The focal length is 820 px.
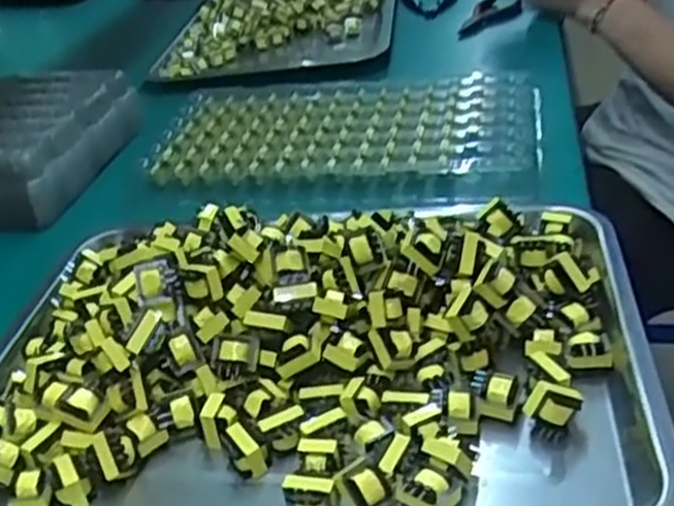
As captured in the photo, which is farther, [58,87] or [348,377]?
[58,87]

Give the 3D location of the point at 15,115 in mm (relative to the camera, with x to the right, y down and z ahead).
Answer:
(-303, -130, 762)

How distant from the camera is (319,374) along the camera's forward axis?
457 millimetres

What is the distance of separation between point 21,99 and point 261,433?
0.52 metres

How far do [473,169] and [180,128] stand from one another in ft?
1.00

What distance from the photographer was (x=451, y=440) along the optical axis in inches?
15.94

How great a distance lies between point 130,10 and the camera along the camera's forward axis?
4.541 feet

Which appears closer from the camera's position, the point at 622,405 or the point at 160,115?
the point at 622,405

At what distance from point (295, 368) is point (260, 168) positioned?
291 mm

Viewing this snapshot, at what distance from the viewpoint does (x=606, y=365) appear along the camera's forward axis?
45.4cm

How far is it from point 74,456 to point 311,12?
798 millimetres

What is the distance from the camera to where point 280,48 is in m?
1.05

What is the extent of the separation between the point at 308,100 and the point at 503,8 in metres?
0.32

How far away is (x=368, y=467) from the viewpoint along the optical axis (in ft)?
1.29

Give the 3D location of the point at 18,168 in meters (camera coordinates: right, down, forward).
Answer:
(-0.264, -0.070, 0.669)

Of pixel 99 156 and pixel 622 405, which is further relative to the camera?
pixel 99 156

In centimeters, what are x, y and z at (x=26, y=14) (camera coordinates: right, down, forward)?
(-54.3, -41.6, 141.1)

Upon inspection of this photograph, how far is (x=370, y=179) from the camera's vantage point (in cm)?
67.0

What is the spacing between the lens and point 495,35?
3.249 ft

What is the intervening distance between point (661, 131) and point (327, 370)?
2.343ft

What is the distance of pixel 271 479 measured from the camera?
42.5 centimetres

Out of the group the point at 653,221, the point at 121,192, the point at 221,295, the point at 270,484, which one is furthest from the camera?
the point at 653,221

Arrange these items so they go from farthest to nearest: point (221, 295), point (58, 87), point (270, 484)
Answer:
point (58, 87), point (221, 295), point (270, 484)
